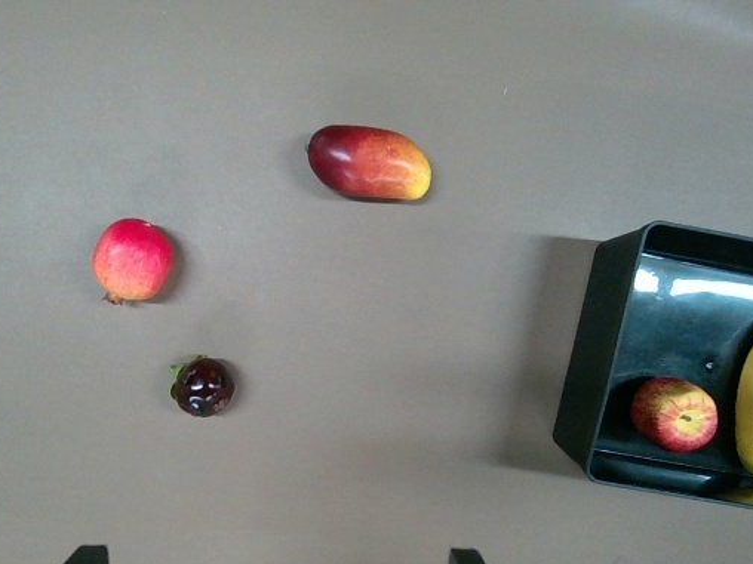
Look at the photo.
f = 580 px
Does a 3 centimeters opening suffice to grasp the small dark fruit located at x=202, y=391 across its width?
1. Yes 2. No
2. No
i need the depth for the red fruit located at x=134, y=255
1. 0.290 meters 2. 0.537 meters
2. 0.537 meters
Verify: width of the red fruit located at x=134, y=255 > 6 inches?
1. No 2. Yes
1. No
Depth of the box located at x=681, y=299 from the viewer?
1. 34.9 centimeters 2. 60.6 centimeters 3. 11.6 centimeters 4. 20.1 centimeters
2. 60.6 centimeters
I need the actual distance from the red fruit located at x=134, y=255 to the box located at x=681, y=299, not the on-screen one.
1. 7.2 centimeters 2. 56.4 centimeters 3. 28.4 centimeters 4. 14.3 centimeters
2. 56.4 centimeters
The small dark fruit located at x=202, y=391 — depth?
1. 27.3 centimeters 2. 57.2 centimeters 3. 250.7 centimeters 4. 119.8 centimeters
2. 57.2 centimeters
